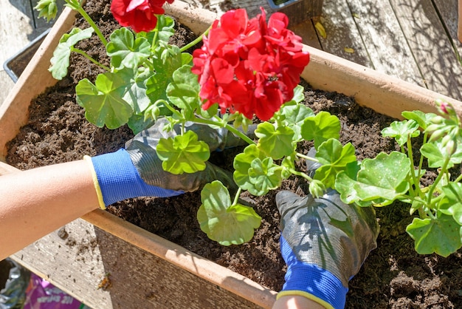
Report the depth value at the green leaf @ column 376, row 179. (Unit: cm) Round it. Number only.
90
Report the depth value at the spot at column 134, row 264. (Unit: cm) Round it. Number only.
114
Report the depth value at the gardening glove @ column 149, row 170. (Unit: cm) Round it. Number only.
101
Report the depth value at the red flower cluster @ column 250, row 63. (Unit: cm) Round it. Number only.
77
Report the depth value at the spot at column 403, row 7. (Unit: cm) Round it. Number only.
135
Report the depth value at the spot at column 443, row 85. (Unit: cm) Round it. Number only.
130
